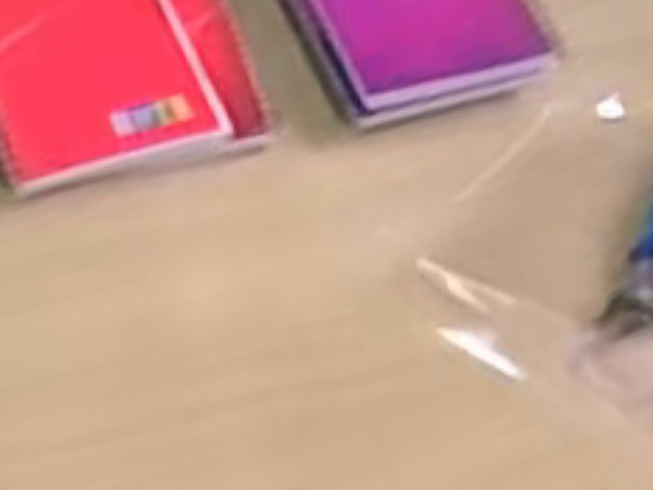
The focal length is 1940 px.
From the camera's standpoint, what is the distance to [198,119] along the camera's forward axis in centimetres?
73.9

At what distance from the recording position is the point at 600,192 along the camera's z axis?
2.429 ft

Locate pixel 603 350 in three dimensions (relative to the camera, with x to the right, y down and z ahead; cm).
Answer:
(9.9, 3.8, 68.9)

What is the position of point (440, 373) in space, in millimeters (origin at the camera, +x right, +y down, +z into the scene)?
(40, 45, 681)

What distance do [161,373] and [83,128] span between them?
0.110 meters

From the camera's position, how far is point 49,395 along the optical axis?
0.668m

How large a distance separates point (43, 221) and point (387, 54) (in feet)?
0.516

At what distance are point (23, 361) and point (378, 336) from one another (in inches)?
4.91

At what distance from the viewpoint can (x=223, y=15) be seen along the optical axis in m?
0.779

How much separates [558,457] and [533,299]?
0.220 ft

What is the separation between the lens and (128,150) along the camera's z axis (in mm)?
731

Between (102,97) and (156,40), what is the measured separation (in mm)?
37

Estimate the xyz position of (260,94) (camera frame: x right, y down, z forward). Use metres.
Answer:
(-0.026, -0.059, 0.753)

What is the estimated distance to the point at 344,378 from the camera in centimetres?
68.1

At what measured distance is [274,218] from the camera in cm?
72.2

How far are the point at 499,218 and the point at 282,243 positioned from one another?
83 millimetres

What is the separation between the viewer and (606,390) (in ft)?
2.224

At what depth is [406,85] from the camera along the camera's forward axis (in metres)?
0.769
